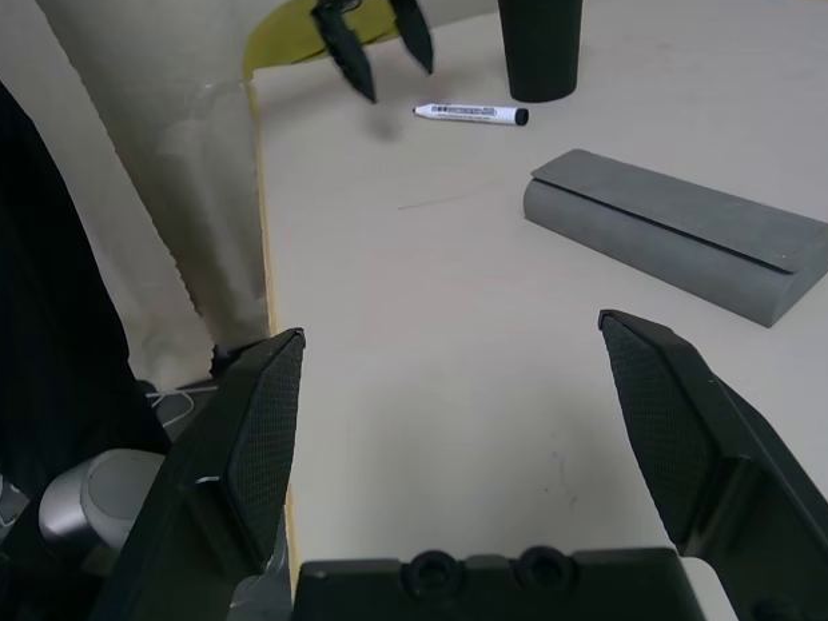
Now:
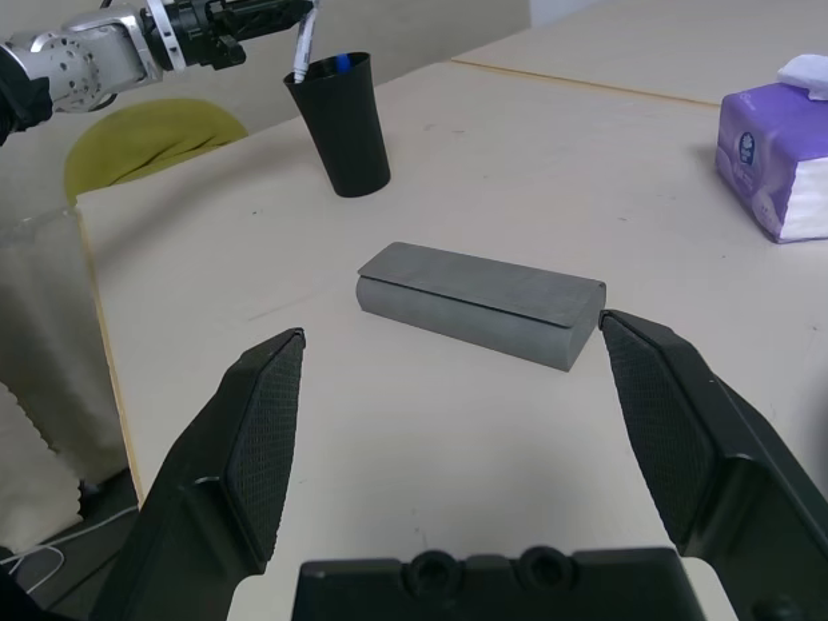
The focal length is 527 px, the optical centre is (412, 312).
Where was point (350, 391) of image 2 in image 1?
[500, 298]
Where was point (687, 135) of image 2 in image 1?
out of view
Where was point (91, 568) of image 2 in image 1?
hidden
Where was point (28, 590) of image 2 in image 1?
[164, 424]
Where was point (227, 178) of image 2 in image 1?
[400, 68]
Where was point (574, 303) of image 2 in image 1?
[802, 247]
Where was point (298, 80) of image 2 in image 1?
out of view
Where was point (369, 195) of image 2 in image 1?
[548, 102]
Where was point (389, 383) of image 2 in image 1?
[545, 298]
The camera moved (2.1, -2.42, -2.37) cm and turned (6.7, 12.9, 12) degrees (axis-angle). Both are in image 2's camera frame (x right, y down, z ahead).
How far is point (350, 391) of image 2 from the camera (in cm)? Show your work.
Match in image 1: (500, 298)
Lens distortion: small
Without the rotation = (500, 298) rotated by (-6.7, -12.9, -12) degrees = (383, 354)
Shift in y = 354 - 391 = -37 px
Pixels from centre = 354 - 312 = 42 px
Depth = (focal length * move down - pixels from centre * move ahead) / shift = (527 * (-2.42) - 42 * (-2.37)) / (-37) = (-1275.34 - (-99.54)) / (-37) = -1175.8 / (-37) = 31.8 cm
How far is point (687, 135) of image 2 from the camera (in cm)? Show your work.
Match in image 1: out of view, so can't triangulate
Depth ≈ 48.7 cm
